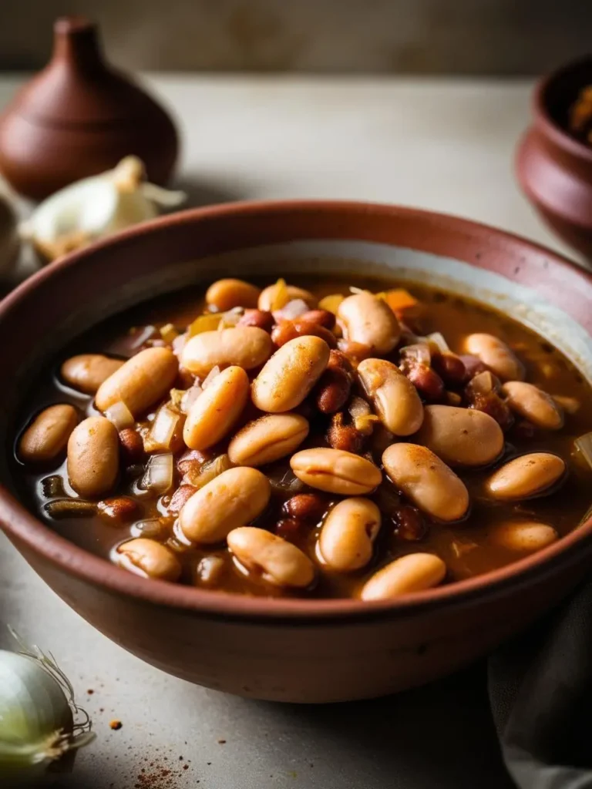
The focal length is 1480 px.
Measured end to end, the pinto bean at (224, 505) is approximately 2.2 cm.
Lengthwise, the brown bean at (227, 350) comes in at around 2.1 cm.
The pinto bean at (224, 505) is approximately 1.1 cm in width.
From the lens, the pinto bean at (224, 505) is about 31.8 cm away.
